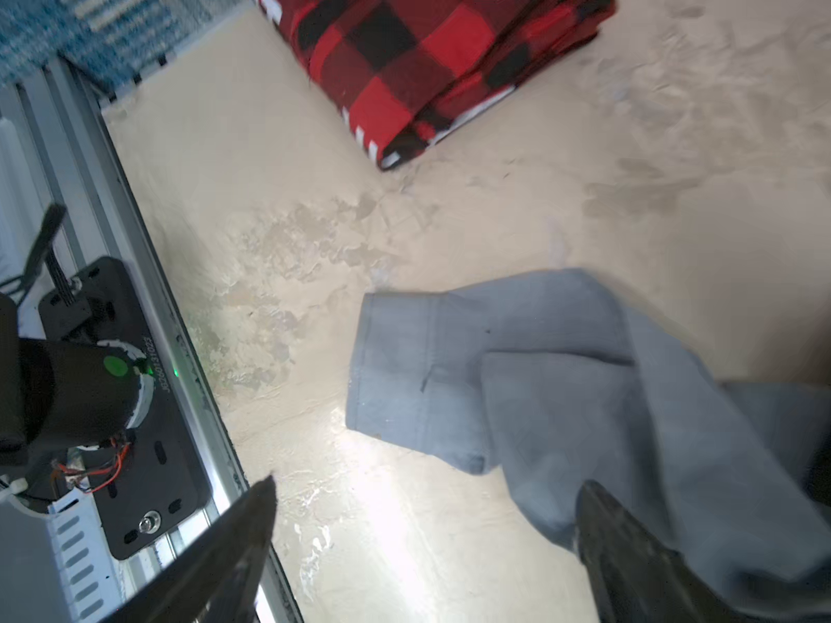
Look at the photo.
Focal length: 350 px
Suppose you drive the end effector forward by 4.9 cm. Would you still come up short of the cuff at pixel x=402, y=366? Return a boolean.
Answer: True
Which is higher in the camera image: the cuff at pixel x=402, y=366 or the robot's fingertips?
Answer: The cuff at pixel x=402, y=366
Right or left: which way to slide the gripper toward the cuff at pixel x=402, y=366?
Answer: Left
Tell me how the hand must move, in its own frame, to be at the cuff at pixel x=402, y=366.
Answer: 1.2 cm left; 3.6 cm down; 11.0 cm forward
